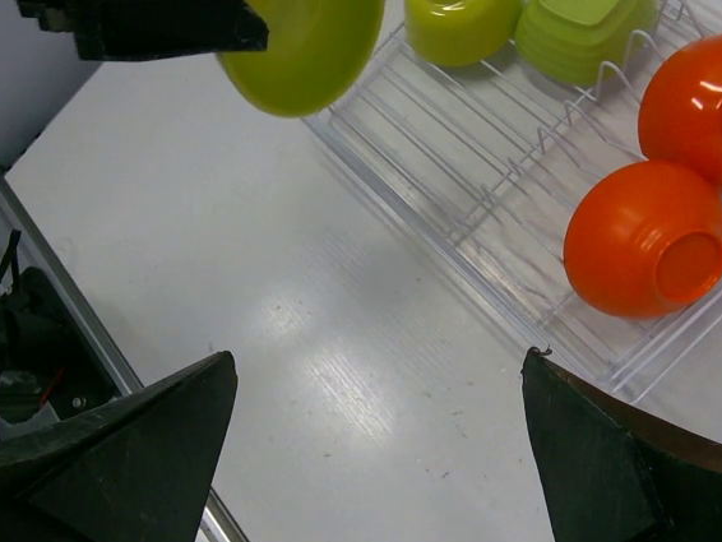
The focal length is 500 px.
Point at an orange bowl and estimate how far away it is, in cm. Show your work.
Position in the image: (646, 248)
Endpoints: (646, 161), (646, 316)
Size in pixels = 316 - 161 = 155 px
Actual size: about 10.2 cm
Depth = focal length * actual size / size in pixels = 500 * 10.2 / 155 = 32.9 cm
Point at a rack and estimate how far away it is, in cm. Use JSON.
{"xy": [484, 153], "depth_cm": 46.3}
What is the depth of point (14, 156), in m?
0.671
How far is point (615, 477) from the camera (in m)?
0.086
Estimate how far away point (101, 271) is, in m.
0.566
